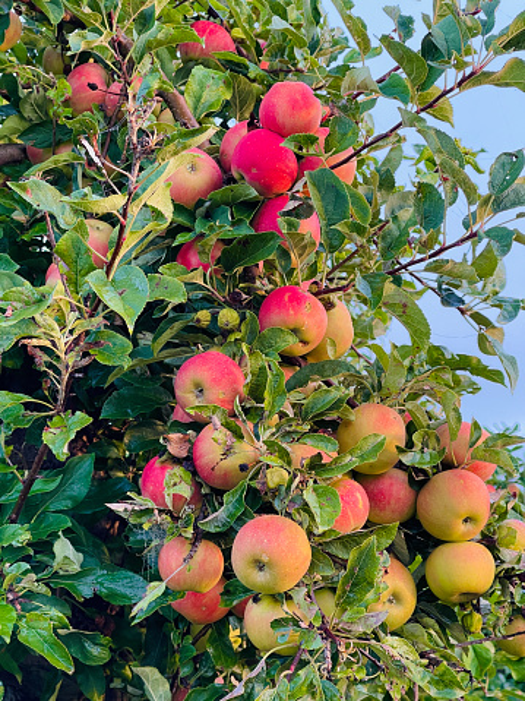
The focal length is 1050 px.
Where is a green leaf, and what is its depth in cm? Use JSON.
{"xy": [122, 291], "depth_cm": 91.9}
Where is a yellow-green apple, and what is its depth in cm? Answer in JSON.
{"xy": [271, 553], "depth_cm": 96.4}
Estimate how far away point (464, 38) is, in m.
1.104
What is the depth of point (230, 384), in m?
1.082
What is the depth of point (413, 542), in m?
1.233
